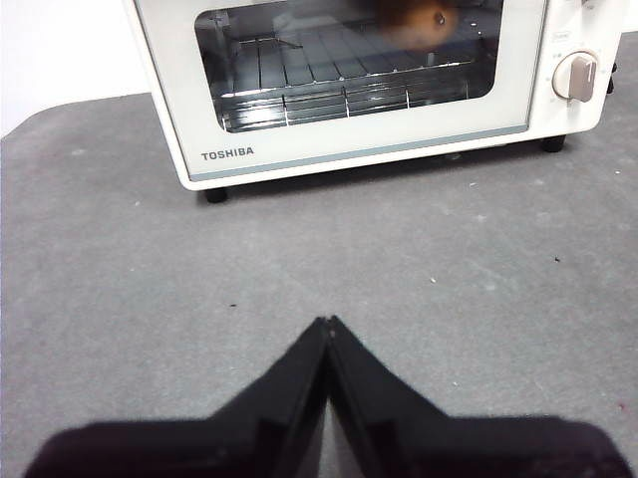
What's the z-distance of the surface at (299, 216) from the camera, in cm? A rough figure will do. 38
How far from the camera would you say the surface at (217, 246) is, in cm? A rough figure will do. 35
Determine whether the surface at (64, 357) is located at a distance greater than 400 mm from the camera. no
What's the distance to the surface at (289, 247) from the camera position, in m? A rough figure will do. 0.34
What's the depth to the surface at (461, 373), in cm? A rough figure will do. 24
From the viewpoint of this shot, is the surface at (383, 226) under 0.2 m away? no
